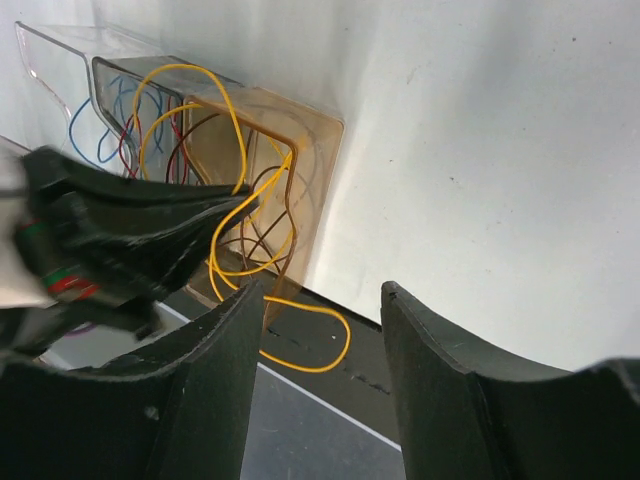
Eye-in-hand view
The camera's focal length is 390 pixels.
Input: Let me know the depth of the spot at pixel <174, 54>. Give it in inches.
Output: About 11.7 in
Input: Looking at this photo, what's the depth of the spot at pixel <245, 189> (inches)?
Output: About 9.7 in
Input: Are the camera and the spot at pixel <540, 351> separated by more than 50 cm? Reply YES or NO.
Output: NO
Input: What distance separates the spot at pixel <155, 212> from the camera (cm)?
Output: About 19.5 cm
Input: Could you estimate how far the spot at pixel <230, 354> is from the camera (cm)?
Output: About 9.5 cm
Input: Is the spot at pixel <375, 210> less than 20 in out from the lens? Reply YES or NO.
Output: YES
